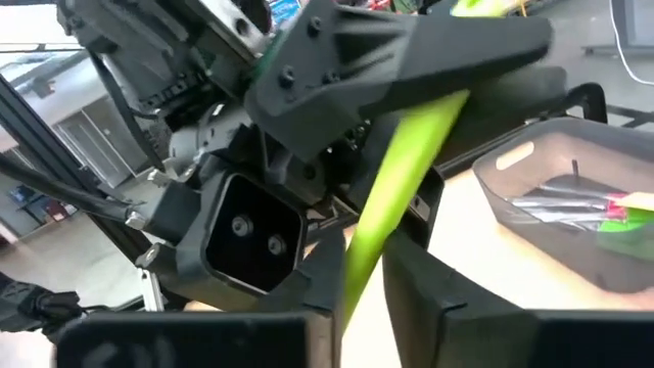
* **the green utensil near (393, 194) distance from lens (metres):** 0.10
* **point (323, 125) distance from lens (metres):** 0.10
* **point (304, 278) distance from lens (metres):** 0.07
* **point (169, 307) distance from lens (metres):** 0.58
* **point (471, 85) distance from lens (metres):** 0.09
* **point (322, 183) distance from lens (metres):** 0.14
